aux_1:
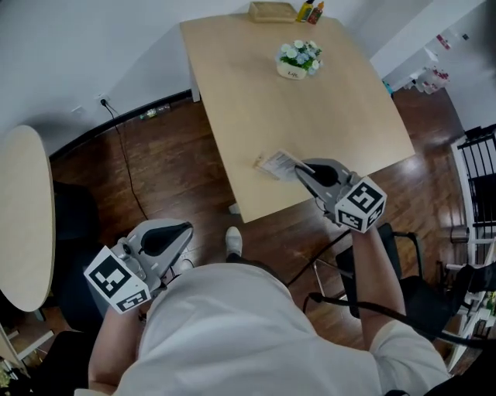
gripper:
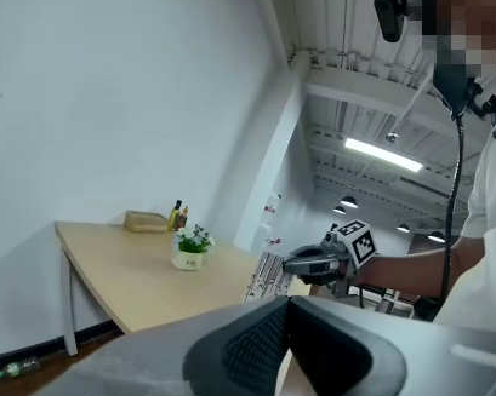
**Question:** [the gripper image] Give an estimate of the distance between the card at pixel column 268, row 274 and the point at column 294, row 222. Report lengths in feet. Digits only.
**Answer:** 13.4

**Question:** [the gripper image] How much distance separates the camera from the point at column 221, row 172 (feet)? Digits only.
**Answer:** 5.3

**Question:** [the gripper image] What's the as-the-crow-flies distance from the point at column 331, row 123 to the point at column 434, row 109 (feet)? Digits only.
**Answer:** 5.9

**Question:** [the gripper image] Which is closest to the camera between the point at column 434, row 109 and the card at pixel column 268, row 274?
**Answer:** card at pixel column 268, row 274

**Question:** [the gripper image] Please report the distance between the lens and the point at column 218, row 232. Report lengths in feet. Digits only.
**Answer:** 5.7

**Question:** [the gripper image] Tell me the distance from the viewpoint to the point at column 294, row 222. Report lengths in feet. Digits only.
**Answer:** 13.9

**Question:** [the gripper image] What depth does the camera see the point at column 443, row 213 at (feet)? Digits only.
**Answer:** 9.8

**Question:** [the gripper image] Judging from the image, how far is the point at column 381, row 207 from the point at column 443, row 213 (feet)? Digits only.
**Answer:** 5.6

